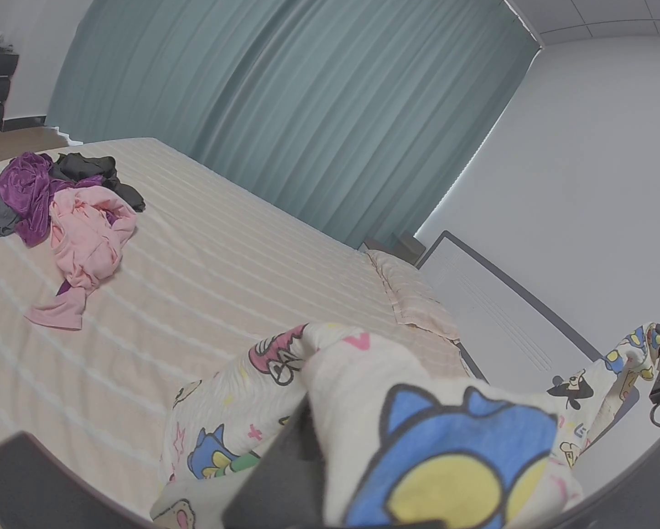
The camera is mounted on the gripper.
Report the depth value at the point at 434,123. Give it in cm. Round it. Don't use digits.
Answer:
one hundred forty-seven centimetres
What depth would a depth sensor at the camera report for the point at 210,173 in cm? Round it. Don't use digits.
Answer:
one hundred twenty centimetres
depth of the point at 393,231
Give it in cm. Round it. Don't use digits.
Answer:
one hundred ninety-three centimetres
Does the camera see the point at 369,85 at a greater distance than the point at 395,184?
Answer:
no
